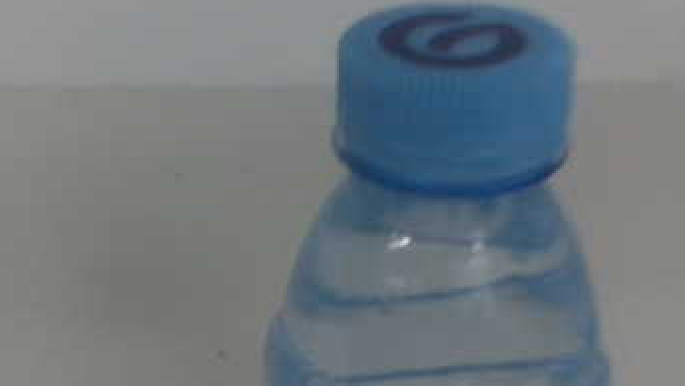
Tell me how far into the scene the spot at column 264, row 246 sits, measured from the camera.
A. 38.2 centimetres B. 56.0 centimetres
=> A
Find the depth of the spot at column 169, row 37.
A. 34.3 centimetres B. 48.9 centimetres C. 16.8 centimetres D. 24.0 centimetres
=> B
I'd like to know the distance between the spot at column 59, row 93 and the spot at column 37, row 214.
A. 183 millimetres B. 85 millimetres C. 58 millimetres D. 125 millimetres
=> D
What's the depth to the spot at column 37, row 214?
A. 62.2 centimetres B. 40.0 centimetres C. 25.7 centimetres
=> B
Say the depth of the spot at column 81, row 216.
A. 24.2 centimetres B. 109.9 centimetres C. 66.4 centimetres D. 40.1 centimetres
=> D
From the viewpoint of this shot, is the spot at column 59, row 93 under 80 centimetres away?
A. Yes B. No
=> A
